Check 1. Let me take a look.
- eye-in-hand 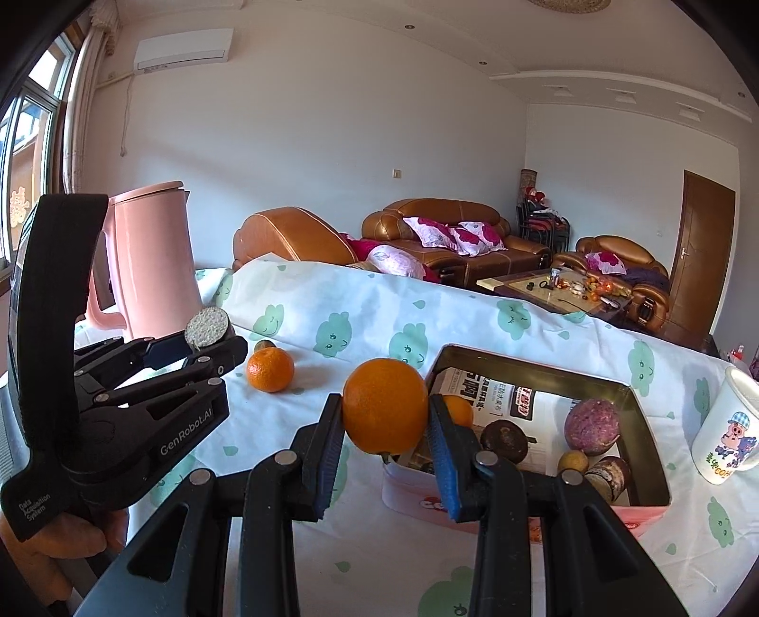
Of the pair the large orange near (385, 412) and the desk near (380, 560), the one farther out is the desk.
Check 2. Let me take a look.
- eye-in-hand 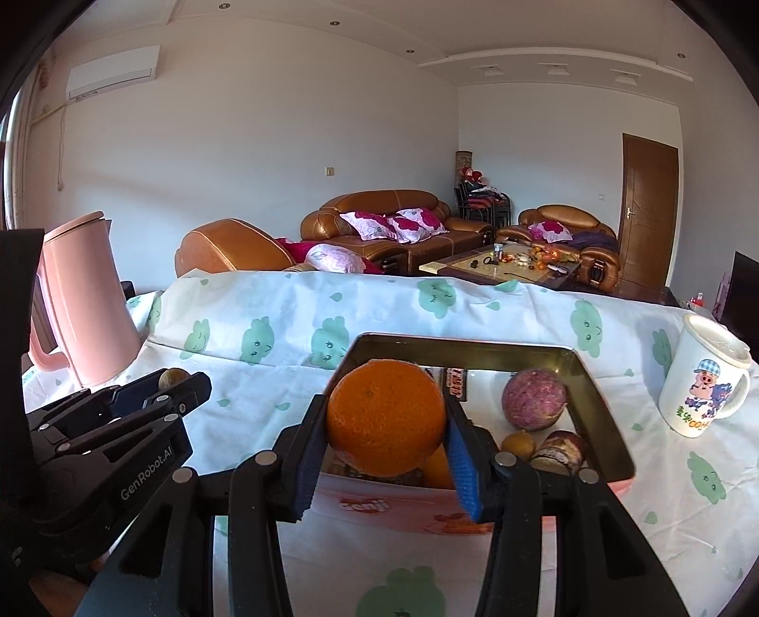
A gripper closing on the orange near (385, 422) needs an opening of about 4.2 centimetres.
